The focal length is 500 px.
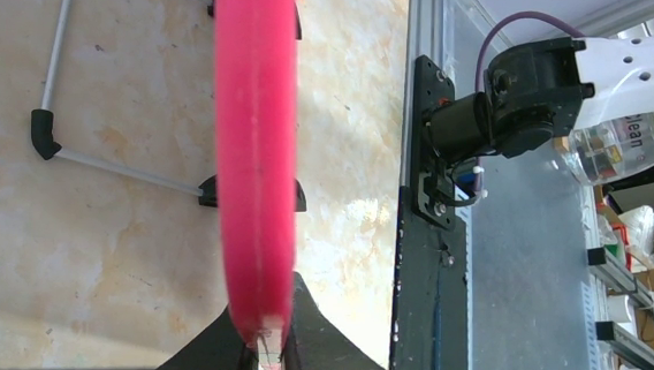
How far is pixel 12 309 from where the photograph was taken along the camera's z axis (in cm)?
21.5

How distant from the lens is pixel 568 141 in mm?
881

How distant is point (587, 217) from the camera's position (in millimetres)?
922

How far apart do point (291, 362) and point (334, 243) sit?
1.061ft

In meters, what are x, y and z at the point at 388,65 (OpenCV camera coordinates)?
(0.063, -0.126, 0.548)

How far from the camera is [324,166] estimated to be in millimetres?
421

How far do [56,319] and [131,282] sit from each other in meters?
0.04

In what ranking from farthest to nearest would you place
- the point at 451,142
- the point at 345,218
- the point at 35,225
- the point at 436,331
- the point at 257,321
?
1. the point at 451,142
2. the point at 436,331
3. the point at 345,218
4. the point at 35,225
5. the point at 257,321

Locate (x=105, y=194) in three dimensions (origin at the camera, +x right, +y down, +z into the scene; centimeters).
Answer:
(-12.4, 0.5, 26.6)

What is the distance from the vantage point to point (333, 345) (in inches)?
3.52

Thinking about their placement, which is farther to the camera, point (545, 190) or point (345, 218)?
point (545, 190)

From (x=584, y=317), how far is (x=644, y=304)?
297 millimetres

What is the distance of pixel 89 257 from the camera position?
250mm

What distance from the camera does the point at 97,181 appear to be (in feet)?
0.87

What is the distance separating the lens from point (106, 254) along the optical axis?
0.845 feet

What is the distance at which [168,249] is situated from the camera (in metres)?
0.29

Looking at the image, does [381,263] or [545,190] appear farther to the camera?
[545,190]

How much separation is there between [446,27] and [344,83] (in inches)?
10.66

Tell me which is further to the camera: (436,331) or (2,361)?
(436,331)

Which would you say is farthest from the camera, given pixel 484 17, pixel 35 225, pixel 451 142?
pixel 484 17

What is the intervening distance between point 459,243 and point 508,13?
0.43m

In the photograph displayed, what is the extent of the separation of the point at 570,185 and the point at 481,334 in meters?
0.47

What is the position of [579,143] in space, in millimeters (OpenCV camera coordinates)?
(427, -69, 902)
